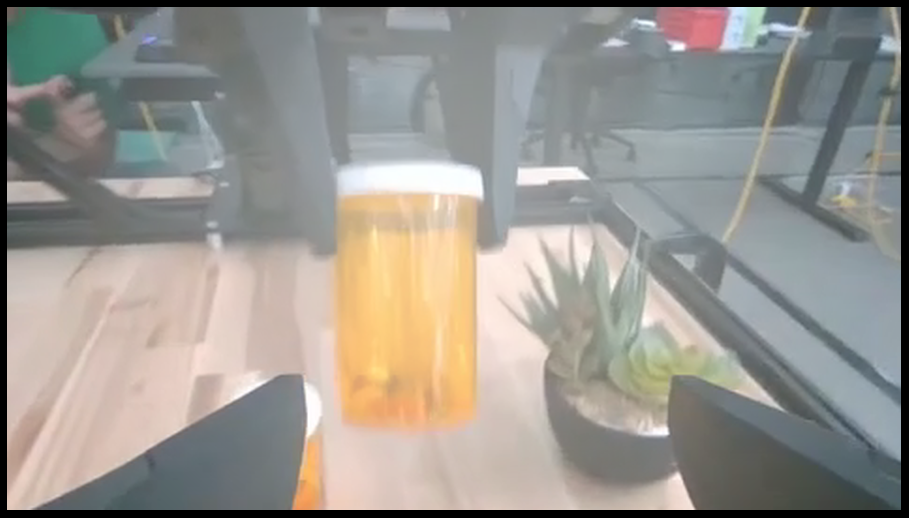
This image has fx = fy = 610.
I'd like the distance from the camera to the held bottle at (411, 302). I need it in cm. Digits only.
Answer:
15.6
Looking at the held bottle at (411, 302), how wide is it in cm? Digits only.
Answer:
3.8
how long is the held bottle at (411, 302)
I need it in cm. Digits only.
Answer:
6.9
